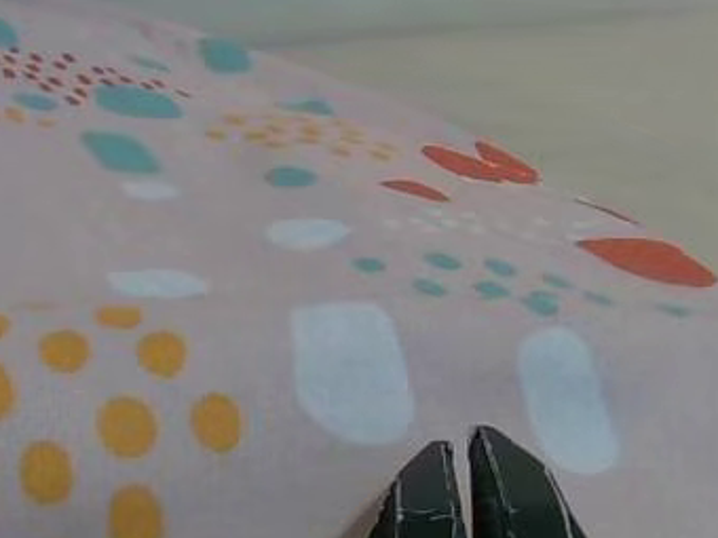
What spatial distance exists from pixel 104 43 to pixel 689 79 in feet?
2.29

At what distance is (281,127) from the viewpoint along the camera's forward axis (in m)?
0.26

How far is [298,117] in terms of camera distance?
0.27 metres

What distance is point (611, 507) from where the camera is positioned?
11.8 centimetres

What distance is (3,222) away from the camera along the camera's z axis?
0.16 m

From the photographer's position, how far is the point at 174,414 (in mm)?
109

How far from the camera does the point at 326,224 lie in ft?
0.62

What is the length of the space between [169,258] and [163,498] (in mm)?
71

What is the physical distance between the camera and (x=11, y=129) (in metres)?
0.21

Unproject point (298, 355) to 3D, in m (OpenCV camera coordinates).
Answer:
(-0.009, 0.013, 0.124)

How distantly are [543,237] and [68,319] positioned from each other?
11.8cm

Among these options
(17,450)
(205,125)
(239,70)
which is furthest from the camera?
(239,70)

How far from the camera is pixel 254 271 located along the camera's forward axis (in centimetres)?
16.1

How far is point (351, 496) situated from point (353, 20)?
874 millimetres

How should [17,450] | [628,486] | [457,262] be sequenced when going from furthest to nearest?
[457,262] > [628,486] > [17,450]

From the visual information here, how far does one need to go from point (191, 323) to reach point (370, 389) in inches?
1.09

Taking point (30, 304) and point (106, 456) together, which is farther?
point (30, 304)

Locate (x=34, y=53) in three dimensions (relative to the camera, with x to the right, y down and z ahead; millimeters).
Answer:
(-96, -63, 261)

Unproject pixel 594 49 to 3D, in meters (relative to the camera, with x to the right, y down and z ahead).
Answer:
(0.245, -0.227, 0.923)

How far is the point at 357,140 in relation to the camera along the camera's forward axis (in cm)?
25.7

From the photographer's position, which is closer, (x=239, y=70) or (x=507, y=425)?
(x=507, y=425)

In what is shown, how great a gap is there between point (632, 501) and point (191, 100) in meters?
0.19
